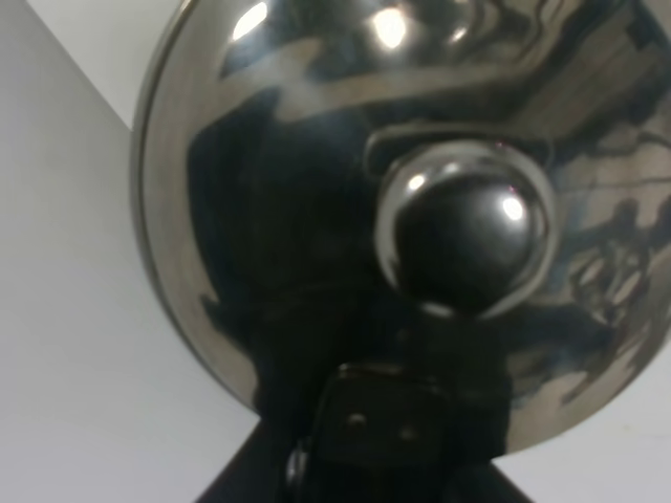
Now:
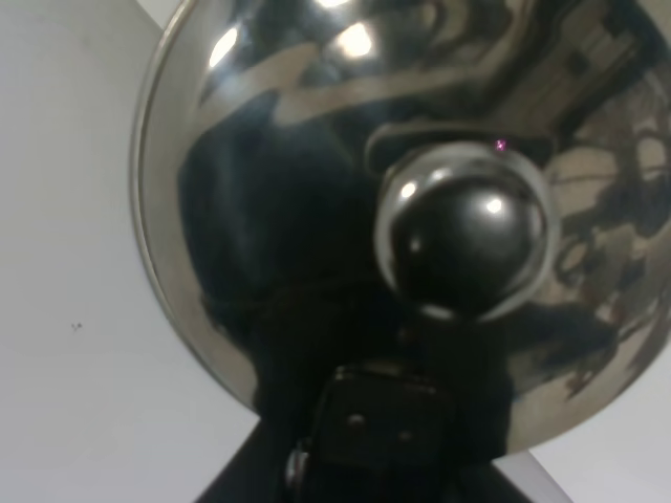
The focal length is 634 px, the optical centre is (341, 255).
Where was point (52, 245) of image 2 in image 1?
out of view
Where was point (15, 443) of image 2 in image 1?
out of view
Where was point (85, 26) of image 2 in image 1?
out of view
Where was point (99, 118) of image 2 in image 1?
out of view
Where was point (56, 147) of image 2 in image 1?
out of view
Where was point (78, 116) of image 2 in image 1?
out of view
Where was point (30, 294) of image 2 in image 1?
out of view
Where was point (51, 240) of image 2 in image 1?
out of view
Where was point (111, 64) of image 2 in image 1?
out of view
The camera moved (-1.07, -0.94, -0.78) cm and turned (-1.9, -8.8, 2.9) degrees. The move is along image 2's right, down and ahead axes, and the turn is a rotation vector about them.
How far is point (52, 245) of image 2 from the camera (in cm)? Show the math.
Same point in image 1: out of view, so can't triangulate
Depth by eye ~ 33.4 cm
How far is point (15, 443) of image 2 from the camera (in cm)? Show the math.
Same point in image 1: out of view, so can't triangulate
Depth by eye ~ 32.4 cm
